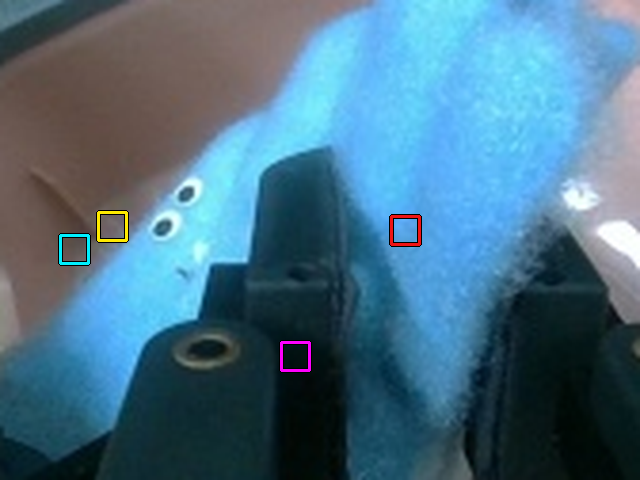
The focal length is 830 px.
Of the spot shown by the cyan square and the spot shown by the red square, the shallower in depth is the spot shown by the red square.
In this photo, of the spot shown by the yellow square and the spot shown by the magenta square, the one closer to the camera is the spot shown by the magenta square.
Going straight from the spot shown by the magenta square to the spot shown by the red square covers 2 cm.
